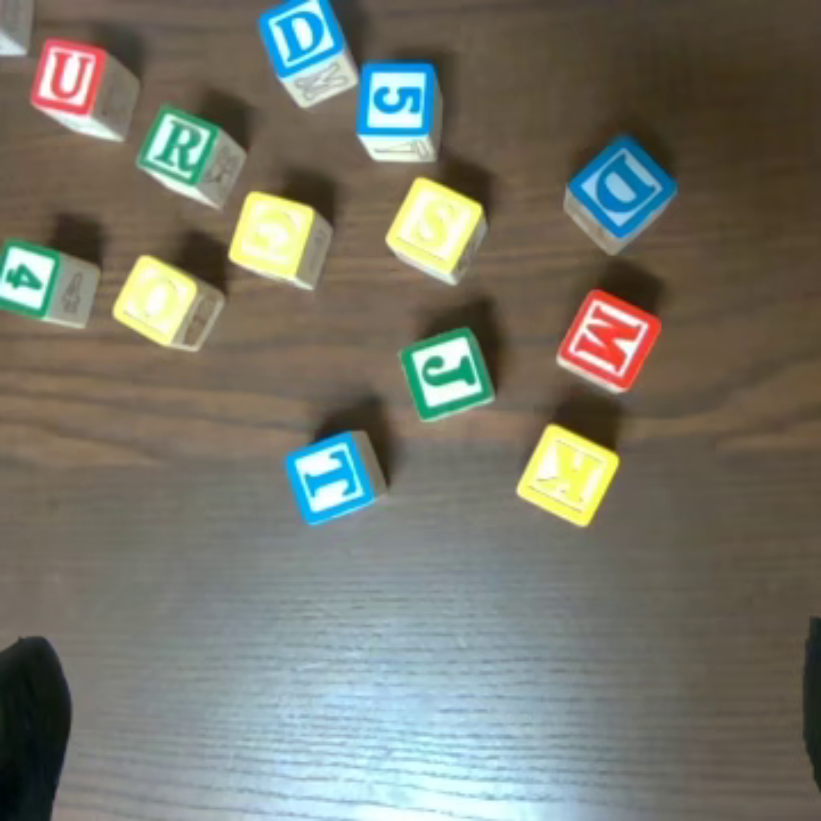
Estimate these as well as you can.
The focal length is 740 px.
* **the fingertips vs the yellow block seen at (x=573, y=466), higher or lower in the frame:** lower
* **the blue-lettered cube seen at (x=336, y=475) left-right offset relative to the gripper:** 0.033 m left
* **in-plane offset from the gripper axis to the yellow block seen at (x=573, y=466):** 0.058 m right; 0.066 m down
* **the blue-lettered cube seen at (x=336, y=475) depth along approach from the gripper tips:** 0.186 m
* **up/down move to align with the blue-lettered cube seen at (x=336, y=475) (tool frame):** 0.077 m down
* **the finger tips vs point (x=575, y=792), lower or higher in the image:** higher
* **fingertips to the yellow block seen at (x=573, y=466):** 0.197 m
